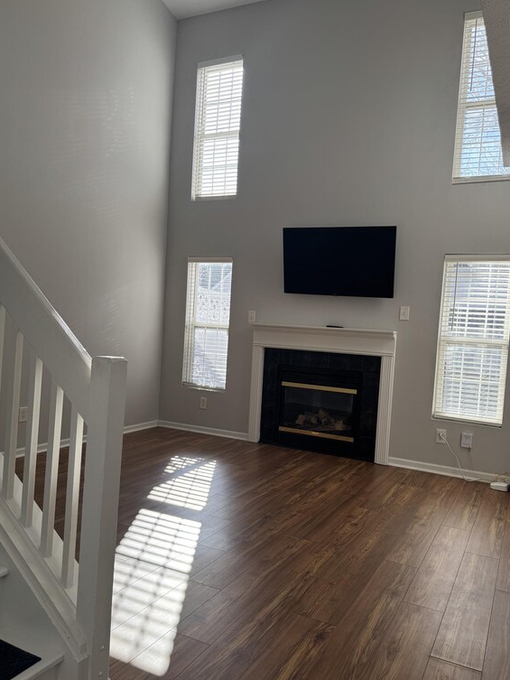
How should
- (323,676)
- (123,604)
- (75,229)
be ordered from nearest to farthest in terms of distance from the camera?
(323,676) → (123,604) → (75,229)

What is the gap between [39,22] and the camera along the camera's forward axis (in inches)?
174

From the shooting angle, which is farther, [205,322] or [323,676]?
[205,322]

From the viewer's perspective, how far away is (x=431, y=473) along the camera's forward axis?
4819 mm

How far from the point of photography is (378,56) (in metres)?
5.20

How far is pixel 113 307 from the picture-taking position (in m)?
5.44

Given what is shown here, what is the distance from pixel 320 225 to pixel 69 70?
2617 millimetres

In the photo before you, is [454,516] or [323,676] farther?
[454,516]

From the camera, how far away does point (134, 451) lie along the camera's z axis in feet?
16.4

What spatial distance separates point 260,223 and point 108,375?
436cm

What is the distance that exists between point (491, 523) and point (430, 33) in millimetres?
4224

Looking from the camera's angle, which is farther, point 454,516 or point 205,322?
point 205,322

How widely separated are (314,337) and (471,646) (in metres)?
3.45

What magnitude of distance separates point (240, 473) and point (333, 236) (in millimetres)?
2404

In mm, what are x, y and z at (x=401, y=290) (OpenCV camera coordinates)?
(1357, -459, 5043)

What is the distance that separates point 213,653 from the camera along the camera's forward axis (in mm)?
2007

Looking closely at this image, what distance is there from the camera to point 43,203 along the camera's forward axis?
4581mm

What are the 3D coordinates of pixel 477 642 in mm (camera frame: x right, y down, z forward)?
(910, 1234, 2183)

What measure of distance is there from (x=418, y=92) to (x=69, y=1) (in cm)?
314

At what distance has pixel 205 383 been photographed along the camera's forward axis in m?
6.06

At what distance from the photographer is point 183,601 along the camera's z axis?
2.37 meters

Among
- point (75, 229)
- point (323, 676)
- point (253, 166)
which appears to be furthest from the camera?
point (253, 166)

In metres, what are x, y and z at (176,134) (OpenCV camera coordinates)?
(-0.89, -2.33, 6.24)
